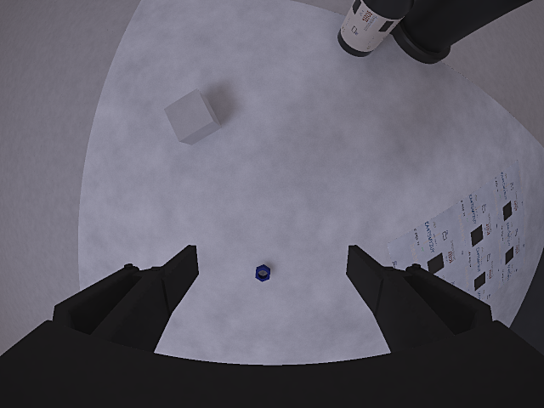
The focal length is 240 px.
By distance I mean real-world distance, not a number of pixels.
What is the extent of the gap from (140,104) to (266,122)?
153 mm

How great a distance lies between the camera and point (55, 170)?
3.620 ft

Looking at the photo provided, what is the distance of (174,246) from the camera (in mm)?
262

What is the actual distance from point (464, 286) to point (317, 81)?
0.363m

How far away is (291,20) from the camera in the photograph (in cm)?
22.3

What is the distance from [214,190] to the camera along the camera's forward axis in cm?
25.2

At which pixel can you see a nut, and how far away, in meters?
[260, 276], 0.262 meters

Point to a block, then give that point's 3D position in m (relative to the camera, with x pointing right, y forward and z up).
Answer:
(192, 117), at (-0.074, 0.204, 0.080)

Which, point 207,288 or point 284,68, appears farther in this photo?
point 207,288

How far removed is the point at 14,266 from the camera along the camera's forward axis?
122.1 cm

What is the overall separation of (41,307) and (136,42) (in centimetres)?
241.1

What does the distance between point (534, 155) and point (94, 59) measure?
1925 millimetres

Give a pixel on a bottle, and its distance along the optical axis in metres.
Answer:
(371, 24), 0.161 metres

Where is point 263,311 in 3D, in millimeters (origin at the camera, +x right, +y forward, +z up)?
(-11, 273, -131)

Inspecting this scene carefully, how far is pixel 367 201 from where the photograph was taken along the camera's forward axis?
0.254 meters

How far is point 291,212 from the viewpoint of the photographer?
0.838ft

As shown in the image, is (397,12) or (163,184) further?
(163,184)

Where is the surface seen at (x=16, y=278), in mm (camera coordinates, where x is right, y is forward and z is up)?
(-2386, 1239, -695)

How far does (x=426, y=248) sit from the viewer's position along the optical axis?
0.262 m

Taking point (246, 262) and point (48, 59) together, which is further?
point (48, 59)
